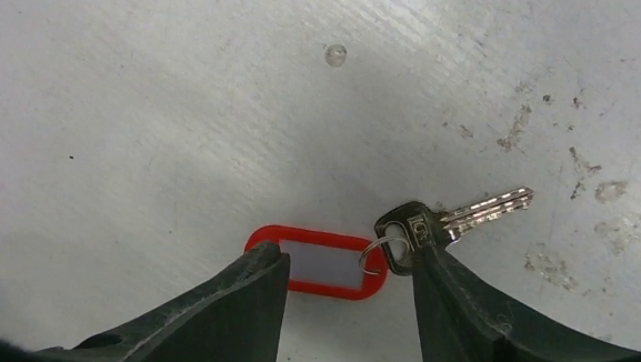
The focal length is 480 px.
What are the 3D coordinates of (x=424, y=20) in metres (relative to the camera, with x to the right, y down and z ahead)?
(0.032, -0.049, 0.146)

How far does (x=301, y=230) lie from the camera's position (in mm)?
164

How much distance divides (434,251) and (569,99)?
7.0cm

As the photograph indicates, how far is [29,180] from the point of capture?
0.557ft

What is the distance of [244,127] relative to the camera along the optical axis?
158mm

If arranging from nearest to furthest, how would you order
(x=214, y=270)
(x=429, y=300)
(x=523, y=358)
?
(x=523, y=358)
(x=429, y=300)
(x=214, y=270)

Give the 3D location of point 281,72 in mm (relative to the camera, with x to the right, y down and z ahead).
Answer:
(-12, -34, 153)

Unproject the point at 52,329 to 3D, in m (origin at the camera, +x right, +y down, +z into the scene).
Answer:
(-0.098, 0.055, 0.183)

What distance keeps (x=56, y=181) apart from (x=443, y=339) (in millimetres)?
139

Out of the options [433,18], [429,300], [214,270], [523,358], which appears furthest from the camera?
[214,270]

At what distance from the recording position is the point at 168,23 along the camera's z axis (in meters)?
0.15

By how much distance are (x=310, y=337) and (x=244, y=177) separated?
0.06m

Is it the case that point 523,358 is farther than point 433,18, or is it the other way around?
point 433,18

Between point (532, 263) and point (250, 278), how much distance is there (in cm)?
10.3

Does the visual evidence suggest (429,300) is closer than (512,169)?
Yes

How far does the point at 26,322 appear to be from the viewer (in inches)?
7.21

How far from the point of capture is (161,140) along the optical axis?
0.16m

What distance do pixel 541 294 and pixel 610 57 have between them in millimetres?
82

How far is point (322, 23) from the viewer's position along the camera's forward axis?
0.15 meters

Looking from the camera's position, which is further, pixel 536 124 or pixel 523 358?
pixel 536 124

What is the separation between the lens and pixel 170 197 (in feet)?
0.55

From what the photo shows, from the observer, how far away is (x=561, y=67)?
0.14m

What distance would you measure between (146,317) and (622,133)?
0.480 feet
